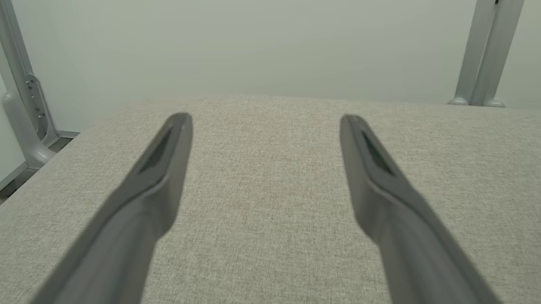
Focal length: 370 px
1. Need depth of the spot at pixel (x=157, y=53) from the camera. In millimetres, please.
774
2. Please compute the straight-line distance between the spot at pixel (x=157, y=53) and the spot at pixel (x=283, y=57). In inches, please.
10.8
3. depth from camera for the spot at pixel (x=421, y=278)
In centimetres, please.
7.1
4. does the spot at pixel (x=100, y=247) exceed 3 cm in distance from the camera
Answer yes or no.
yes
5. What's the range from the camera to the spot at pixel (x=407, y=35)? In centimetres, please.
68.7
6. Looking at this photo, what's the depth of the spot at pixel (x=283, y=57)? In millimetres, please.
743
